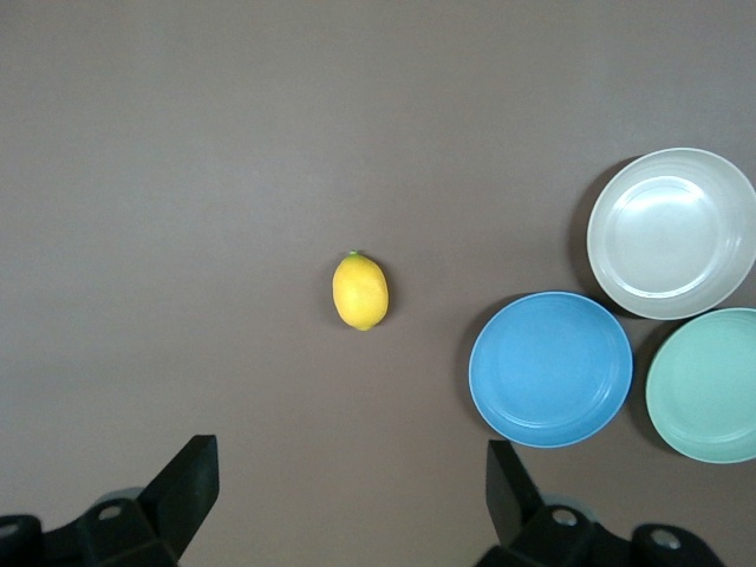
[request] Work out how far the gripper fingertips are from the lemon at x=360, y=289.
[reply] Roughly 352 millimeters
